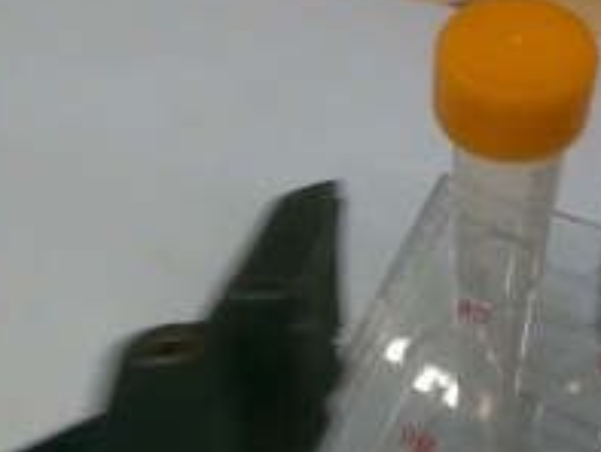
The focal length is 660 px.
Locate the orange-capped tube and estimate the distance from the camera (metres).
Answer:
(511, 163), 0.082 metres

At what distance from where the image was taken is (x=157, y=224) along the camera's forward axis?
23.1 centimetres

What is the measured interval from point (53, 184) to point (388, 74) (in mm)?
128

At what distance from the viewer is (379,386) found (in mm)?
182

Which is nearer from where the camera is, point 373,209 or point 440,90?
point 440,90

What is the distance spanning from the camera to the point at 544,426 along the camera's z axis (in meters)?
0.16

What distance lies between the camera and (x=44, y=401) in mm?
201

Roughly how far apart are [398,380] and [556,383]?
4.3cm

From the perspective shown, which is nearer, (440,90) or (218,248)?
(440,90)

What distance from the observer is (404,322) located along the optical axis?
19.2cm

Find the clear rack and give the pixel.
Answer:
[483,444]

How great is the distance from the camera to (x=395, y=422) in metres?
0.17

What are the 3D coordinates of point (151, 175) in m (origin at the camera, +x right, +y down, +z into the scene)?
(-0.051, -0.018, 0.245)

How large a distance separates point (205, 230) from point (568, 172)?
12.2cm

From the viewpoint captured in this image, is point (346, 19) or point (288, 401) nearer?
point (288, 401)

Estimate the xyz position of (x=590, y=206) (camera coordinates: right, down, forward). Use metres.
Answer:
(0.093, -0.006, 0.202)

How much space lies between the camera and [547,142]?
0.08 meters

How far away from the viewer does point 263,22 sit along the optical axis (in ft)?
0.94
